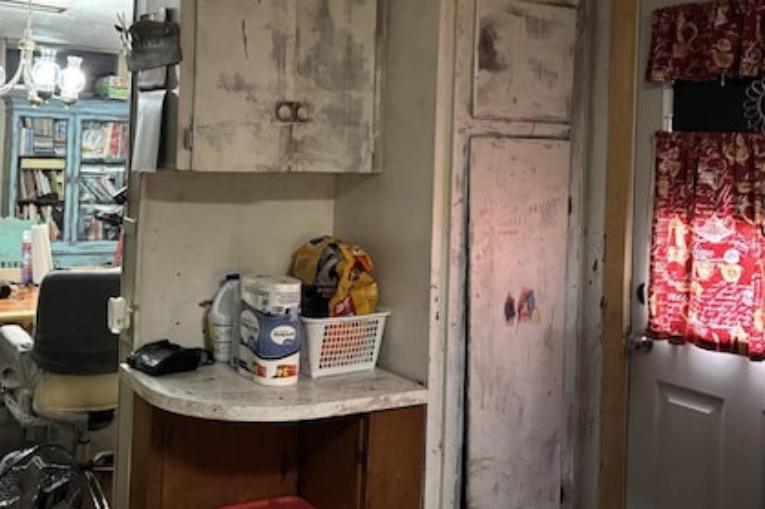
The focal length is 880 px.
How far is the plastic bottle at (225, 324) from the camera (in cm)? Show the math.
Edge pixels: (226, 274), (223, 363)
Physical size ≈ 26.9 cm
Size in the image = √((226 − 223)² + (363 − 274)²) = 89 px
Depth = focal length × physical size ÷ size in the image = 880 × 26.9 ÷ 89 = 266.0 cm
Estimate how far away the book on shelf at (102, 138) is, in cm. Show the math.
Edge pixels: (81, 141), (127, 141)
Physical size ≈ 33.6 cm
Size in the image = 127 − 81 = 46 px
Depth = focal length × physical size ÷ size in the image = 880 × 33.6 ÷ 46 = 642.8 cm
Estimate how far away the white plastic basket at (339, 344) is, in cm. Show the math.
Edge pixels: (302, 344), (382, 344)
Physical size ≈ 23.6 cm
Size in the image = 382 − 302 = 80 px
Depth = focal length × physical size ÷ size in the image = 880 × 23.6 ÷ 80 = 259.6 cm
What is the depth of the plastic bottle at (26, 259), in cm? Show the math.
Edge pixels: (26, 229), (26, 284)
Physical size ≈ 29.0 cm
Size in the image = 284 − 229 = 55 px
Depth = focal length × physical size ÷ size in the image = 880 × 29.0 ÷ 55 = 464.0 cm
